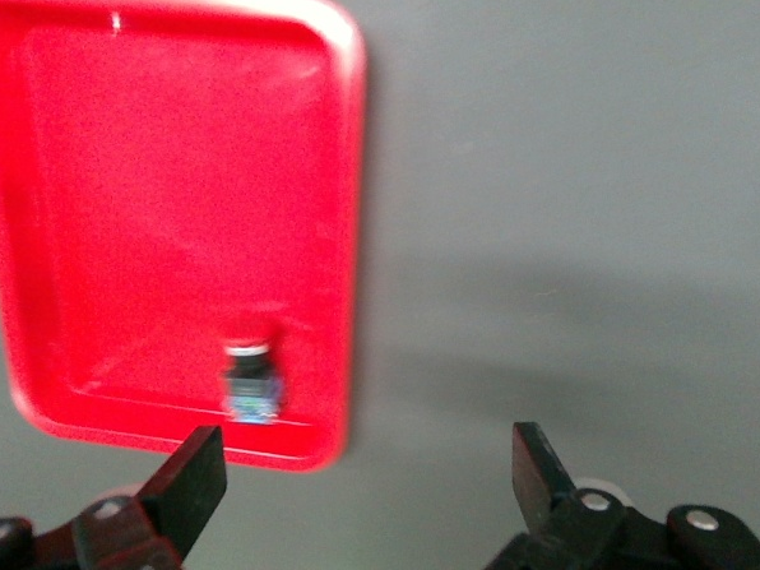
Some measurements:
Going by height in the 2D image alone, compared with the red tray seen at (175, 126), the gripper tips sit lower.
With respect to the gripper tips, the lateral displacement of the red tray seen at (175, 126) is 14.7 cm to the left.
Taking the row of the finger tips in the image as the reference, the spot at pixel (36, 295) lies above it.
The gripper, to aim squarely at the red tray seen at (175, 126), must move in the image up.
